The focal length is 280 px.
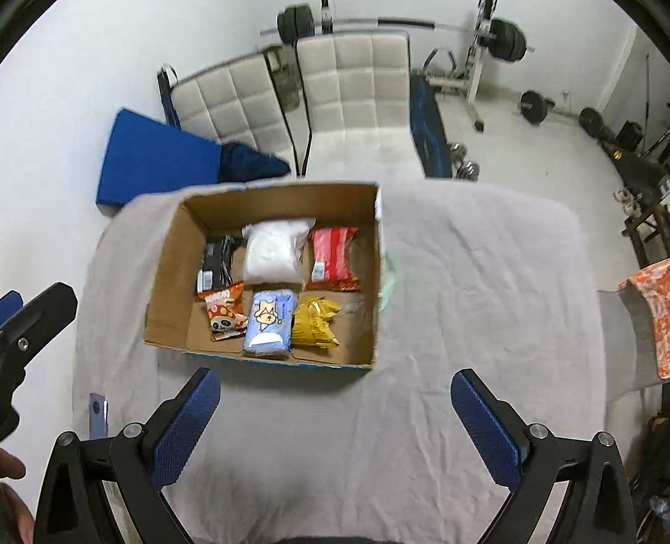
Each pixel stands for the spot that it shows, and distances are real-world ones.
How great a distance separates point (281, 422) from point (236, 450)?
9.6 cm

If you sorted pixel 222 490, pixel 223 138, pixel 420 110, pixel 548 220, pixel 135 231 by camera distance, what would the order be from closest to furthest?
pixel 222 490
pixel 548 220
pixel 135 231
pixel 223 138
pixel 420 110

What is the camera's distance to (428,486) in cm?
30.9

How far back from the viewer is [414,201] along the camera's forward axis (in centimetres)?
49.2

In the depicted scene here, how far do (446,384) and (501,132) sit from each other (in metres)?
1.989

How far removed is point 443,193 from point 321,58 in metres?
0.715

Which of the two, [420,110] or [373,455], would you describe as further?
[420,110]

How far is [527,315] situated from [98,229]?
1012 mm

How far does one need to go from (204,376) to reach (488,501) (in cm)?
47.4

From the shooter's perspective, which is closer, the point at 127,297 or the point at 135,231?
the point at 127,297

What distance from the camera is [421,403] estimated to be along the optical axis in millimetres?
366

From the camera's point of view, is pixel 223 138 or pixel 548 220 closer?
pixel 548 220

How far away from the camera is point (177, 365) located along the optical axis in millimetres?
425

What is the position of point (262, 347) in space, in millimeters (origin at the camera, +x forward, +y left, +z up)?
(379, 103, -106)

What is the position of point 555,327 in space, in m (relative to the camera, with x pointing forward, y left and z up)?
(0.377, -0.394, -0.091)

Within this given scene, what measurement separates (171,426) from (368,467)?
14.54 inches

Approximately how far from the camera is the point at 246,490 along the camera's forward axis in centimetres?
32.7

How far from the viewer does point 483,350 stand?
1.262 ft

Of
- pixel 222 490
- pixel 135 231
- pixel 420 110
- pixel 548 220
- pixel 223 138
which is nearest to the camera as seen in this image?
pixel 222 490

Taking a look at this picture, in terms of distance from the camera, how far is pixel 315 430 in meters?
0.365

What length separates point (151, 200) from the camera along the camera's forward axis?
573mm

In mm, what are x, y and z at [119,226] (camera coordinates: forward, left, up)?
(555, 554, 128)

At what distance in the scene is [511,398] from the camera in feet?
1.136
